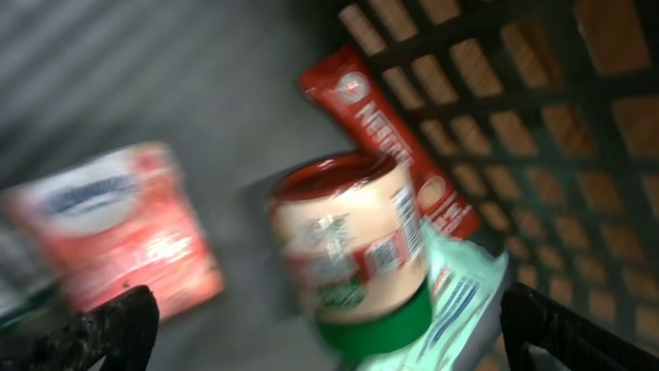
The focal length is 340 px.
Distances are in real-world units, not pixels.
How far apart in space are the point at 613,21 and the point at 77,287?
0.201 m

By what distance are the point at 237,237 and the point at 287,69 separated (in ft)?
0.307

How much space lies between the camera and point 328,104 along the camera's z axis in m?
0.180

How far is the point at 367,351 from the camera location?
0.512ft

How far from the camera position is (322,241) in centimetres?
14.4

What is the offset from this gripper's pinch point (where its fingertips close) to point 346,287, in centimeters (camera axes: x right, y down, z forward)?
(0.8, 1.1, 5.4)

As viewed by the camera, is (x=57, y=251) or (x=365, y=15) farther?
(x=365, y=15)

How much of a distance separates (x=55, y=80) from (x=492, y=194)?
221 millimetres

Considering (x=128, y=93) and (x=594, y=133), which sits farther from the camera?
(x=128, y=93)

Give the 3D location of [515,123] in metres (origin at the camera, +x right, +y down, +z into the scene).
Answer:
(0.078, -0.027, 0.140)

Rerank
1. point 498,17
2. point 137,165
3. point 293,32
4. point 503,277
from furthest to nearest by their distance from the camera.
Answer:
1. point 503,277
2. point 293,32
3. point 137,165
4. point 498,17

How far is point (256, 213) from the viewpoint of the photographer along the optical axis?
0.183m

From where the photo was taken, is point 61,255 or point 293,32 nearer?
point 61,255

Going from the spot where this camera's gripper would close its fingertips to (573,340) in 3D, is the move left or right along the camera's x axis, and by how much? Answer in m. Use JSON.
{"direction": "right", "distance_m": 0.051}

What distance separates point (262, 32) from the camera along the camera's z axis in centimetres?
16.8

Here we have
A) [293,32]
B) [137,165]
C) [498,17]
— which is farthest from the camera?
[293,32]

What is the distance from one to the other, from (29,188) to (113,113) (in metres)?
0.045

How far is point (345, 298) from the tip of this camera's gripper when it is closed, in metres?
0.059

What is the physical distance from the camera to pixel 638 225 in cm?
13.4

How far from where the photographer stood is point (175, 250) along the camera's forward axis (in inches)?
5.68

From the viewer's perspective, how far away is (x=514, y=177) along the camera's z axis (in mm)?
167

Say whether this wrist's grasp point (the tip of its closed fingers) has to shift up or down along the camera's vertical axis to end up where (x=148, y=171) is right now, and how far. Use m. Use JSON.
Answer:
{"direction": "up", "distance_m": 0.040}

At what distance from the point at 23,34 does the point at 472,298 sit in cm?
26.6

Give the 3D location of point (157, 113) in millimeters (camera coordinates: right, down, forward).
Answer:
(-82, -34, 157)

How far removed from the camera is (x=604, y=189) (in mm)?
133

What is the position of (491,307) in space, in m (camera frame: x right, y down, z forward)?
(0.112, 0.084, 0.231)

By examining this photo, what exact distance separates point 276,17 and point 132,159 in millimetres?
98
